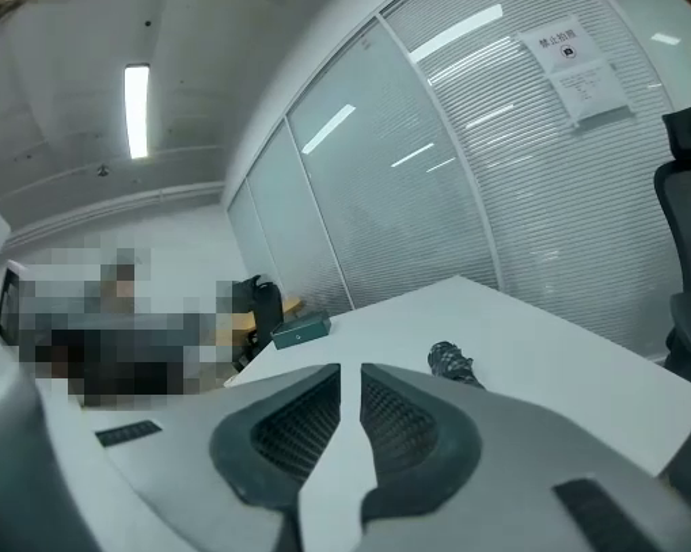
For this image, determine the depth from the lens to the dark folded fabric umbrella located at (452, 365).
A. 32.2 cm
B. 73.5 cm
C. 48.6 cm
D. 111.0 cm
A
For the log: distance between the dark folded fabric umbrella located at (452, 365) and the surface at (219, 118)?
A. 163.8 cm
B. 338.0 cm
B
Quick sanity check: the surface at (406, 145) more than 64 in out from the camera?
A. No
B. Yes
A
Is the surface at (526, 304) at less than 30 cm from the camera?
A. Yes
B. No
B
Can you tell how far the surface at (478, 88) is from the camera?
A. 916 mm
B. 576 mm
B
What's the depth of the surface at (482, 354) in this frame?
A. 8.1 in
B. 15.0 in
B
